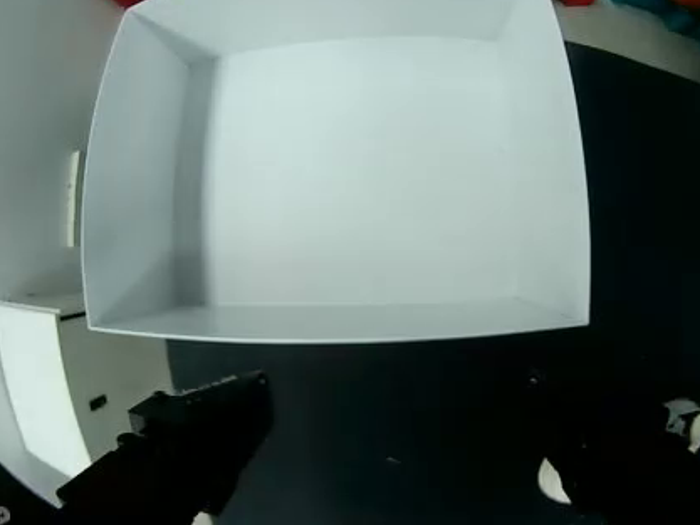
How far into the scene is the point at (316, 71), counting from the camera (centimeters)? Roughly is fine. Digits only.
34
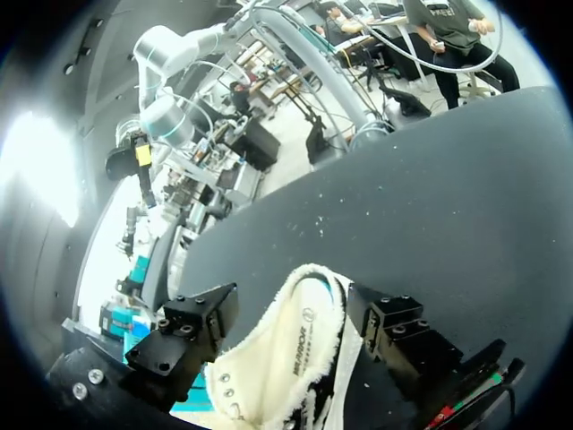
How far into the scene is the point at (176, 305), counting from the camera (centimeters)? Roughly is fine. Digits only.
7
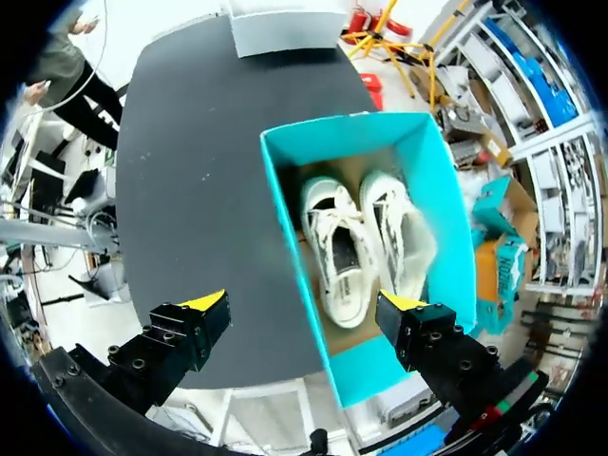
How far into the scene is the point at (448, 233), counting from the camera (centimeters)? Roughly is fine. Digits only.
30
